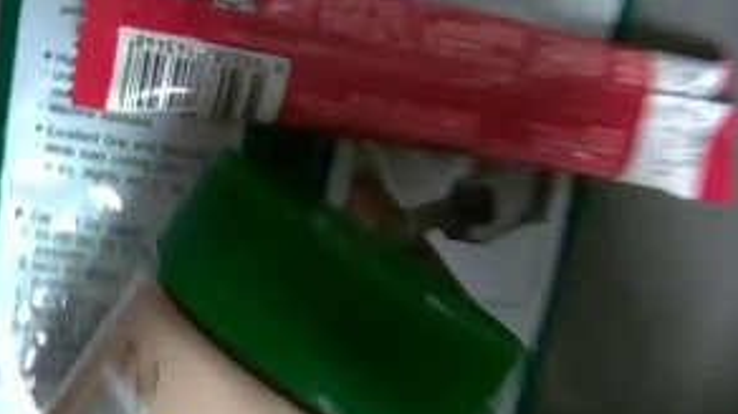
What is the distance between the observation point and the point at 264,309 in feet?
0.403

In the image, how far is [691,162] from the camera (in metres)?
0.209

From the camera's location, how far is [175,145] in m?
0.169

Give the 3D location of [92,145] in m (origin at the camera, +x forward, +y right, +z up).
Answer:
(0.166, -0.058, 0.013)

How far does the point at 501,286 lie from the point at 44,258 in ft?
0.349

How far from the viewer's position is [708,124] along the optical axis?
209 mm

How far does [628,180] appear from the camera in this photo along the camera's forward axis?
0.202m

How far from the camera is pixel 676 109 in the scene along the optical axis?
7.97 inches

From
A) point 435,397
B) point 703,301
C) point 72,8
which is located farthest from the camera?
point 703,301

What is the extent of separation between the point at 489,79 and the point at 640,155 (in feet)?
0.143

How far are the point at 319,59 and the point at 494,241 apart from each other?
6.4 centimetres

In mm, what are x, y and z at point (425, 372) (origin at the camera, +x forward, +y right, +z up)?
(127, 8, -25)

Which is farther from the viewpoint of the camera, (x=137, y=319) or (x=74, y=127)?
(x=74, y=127)

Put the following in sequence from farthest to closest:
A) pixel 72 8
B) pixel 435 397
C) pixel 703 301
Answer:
pixel 703 301, pixel 72 8, pixel 435 397

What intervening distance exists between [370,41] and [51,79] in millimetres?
65

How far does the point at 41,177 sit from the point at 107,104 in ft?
0.089

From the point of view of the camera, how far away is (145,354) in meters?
0.127

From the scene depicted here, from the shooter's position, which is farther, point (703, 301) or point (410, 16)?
point (703, 301)

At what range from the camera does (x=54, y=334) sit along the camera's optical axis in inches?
6.77

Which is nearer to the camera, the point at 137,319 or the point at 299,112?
the point at 137,319

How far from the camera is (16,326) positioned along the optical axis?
0.170 meters

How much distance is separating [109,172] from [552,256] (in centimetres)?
10.6

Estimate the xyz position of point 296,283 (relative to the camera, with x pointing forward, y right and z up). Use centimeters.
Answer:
(12.3, -1.1, -1.2)
